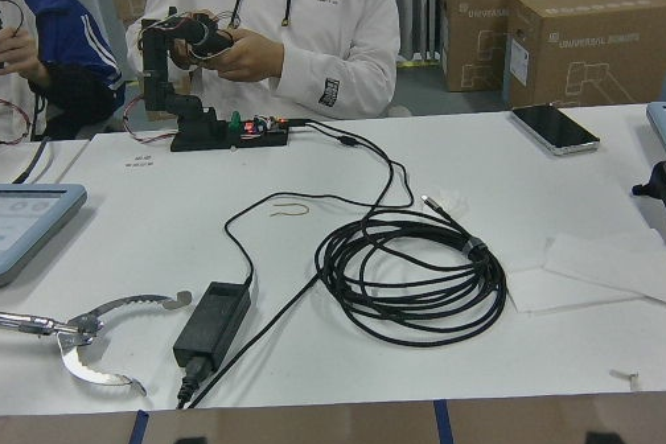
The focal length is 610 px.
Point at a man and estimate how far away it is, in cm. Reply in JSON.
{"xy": [305, 0], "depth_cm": 129.2}
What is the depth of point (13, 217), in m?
0.839
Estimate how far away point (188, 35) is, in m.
1.063
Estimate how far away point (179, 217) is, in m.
0.875
